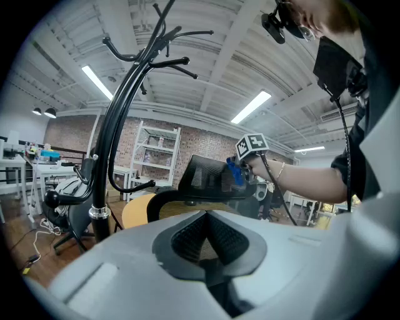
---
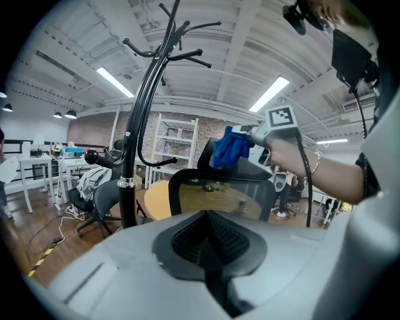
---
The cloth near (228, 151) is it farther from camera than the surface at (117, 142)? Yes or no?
no
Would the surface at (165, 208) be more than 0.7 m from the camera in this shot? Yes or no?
no
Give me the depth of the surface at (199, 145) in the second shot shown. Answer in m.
about 2.85 m
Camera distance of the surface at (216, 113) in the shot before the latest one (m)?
about 2.77 m
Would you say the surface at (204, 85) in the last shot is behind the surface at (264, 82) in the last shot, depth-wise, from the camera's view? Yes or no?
yes
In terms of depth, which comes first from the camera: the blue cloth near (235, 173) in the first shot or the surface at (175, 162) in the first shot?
the blue cloth near (235, 173) in the first shot
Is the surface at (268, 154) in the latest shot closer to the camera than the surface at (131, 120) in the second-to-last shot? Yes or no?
yes
